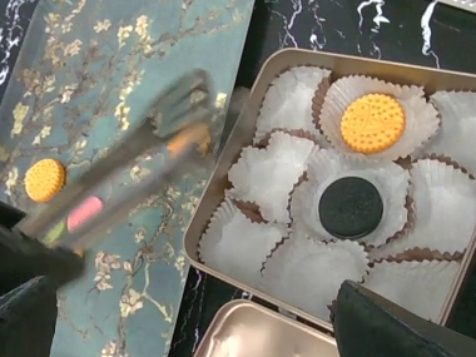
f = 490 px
Measured horizontally, which side edge of the photo is a shorter distance from the black cookie seen at (350, 206): right or left?
right
Suppose the image is mirrored so that its top and bottom trade places. Is the orange cookie seen at (373, 122) then on the right or left side?
right
With image rows numbered from the top starting at zero, is the row number of the orange cookie seen at (373, 122) smaller than that of the black cookie seen at (350, 206)?
yes
Someone sees this photo reflected in a mirror. Which half, left or right, should they look at to find the part of the flowered tray seen at (115, 48)?
right
If the photo is cropped starting at the upper edge, would the black cookie seen at (350, 206) be removed before the orange cookie seen at (373, 122)?
no
Between the flowered tray seen at (115, 48) and the image centre, which has the smaller pixel x-coordinate, the centre or the object?
the object
